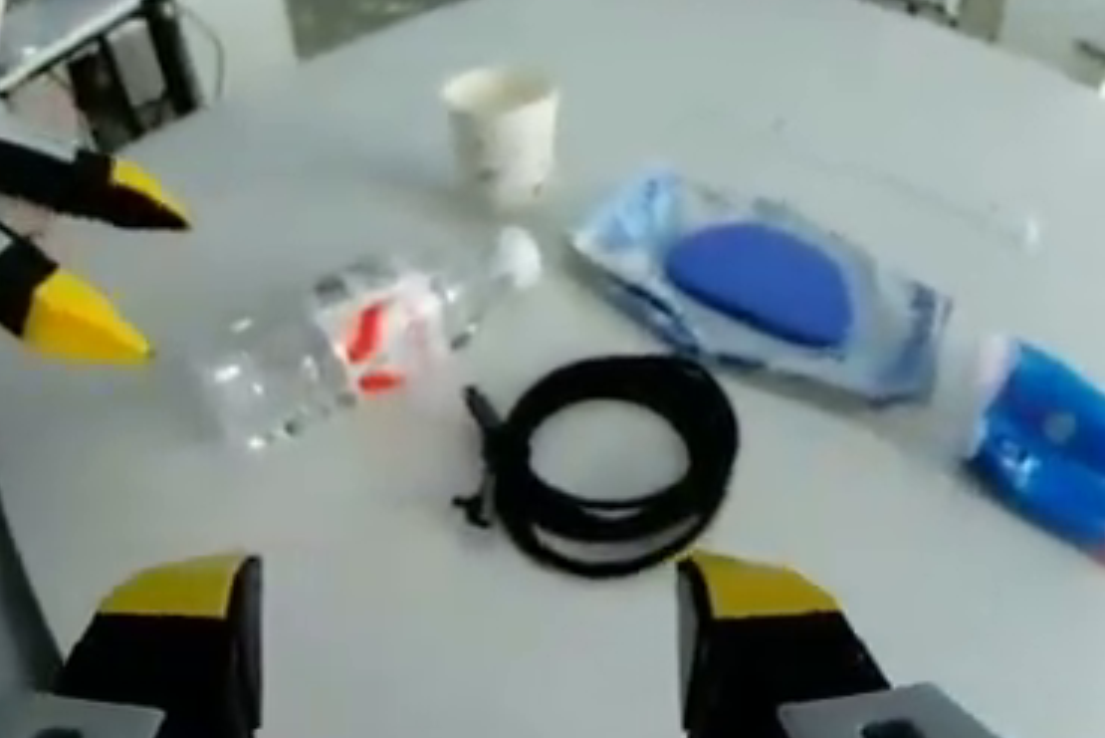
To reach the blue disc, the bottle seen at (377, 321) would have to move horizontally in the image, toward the right.
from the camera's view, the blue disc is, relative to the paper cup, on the right.
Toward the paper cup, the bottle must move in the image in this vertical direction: up.
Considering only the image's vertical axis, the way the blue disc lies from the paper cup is down.
